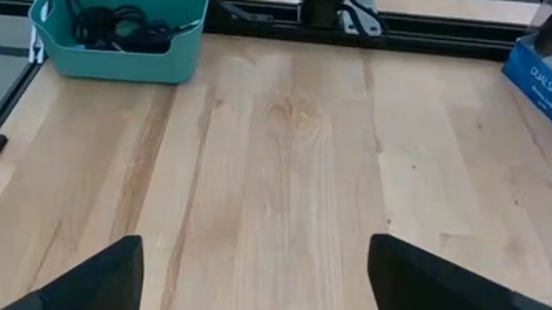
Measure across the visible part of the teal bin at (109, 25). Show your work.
Actual span ≈ 19.9 cm
Opposite edges: (31, 20), (202, 31)
Apparent span = sqrt((202 - 31)^2 + (31 - 20)^2) = 171 px
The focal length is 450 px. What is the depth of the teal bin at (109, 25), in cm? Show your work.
Depth = focal length * actual span / apparent span = 450 * 19.9 / 171 = 52.4 cm
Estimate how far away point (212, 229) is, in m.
0.40
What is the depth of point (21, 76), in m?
0.54
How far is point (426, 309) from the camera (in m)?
0.08
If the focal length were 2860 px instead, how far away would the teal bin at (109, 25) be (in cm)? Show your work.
Depth = focal length * actual span / apparent span = 2860 * 19.9 / 171 = 332.8 cm
